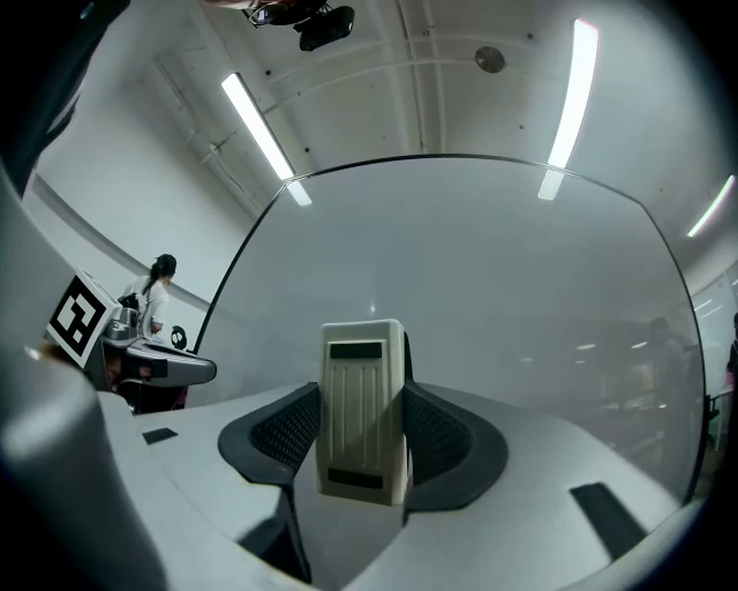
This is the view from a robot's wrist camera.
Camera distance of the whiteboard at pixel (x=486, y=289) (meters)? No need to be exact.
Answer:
0.19
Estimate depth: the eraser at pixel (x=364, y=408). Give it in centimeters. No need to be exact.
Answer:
9
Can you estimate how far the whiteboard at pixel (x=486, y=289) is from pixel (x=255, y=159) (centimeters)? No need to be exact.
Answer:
292
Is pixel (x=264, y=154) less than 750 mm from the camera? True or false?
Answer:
false
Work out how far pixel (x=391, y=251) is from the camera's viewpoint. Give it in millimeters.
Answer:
254
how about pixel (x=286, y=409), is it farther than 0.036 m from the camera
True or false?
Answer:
true
